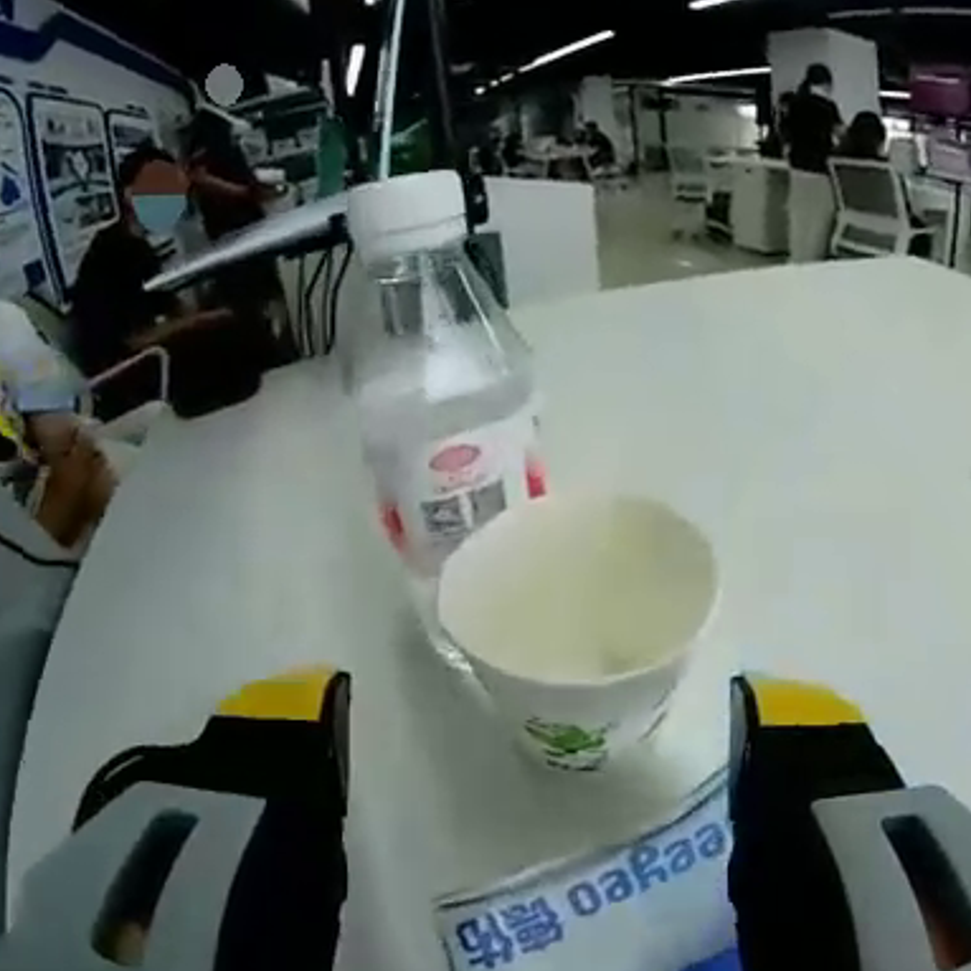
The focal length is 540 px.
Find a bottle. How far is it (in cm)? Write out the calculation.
Pixel: (444, 396)
Endpoints: (362, 434), (532, 393)
Size in the image = sqrt((532 - 362)**2 + (434 - 393)**2) = 175 px
Physical size ~ 4.9 cm
Distance from the camera = focal length * physical size / size in the image = 540 * 4.9 / 175 = 15.1 cm
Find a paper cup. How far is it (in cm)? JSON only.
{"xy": [574, 602], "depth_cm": 15.6}
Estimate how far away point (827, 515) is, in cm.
25.0
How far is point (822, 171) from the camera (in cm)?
248.4
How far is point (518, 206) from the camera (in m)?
1.825
